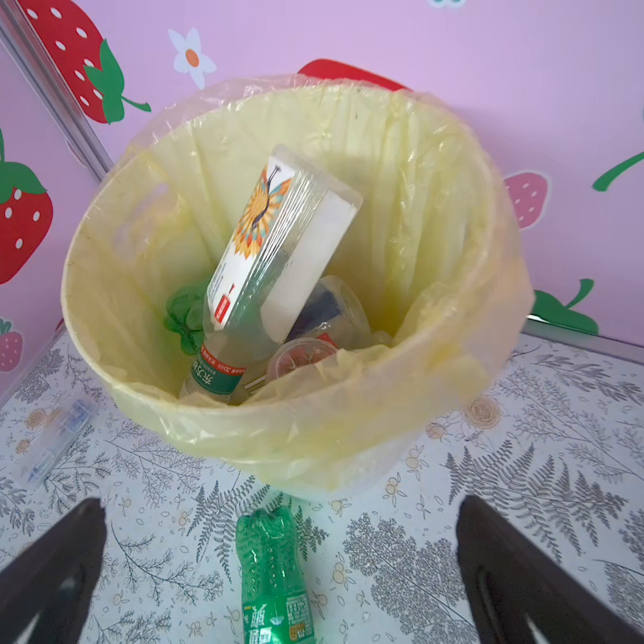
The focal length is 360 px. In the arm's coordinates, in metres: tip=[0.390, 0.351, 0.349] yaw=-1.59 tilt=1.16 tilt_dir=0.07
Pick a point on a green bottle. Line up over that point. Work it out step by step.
Green bottle: pixel (274, 580)
Spot straight below the gripper: (346, 596)
Error right in the picture ≈ -0.058 m
Error up in the picture ≈ 0.009 m
Picture right, in the arm's axes = (cos(yaw), sin(yaw)) = (cos(-1.59), sin(-1.59)) = (-0.019, -1.000)
Picture up, in the arm's axes = (-sin(yaw), cos(yaw)) = (1.000, -0.019)
Move = error right × picture right + error up × picture up = -0.058 × (-0.019, -1.000) + 0.009 × (1.000, -0.019) = (0.010, 0.058) m
Goal = tip + move = (0.390, 0.351) + (0.010, 0.058) = (0.400, 0.409) m
Distance to move = √(0.010² + 0.058²) = 0.059 m
Lined up to begin with (within 0.02 m)? 0.059 ≥ 0.02, so no
